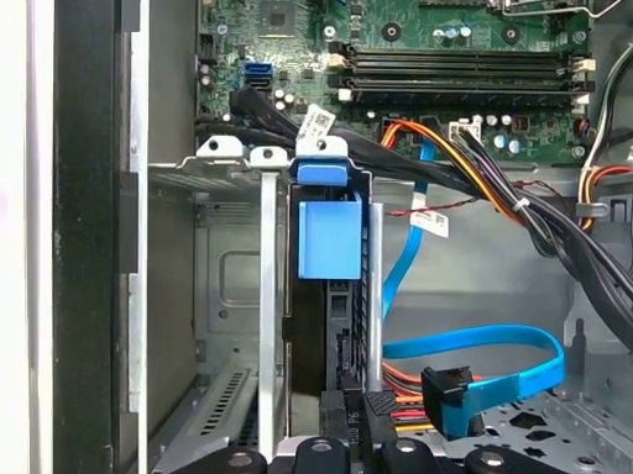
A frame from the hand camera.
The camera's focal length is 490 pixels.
Which object, the disk seen at 329,237 or pixel 523,37, has more distance to the camera?

Probably pixel 523,37.

Find the depth of pixel 126,312. Use mm. A rough figure will do.

Estimated at 155 mm.

Work out how far the disk seen at 329,237 is from pixel 204,85. Use mm. A rough figure will do.

approx 175 mm

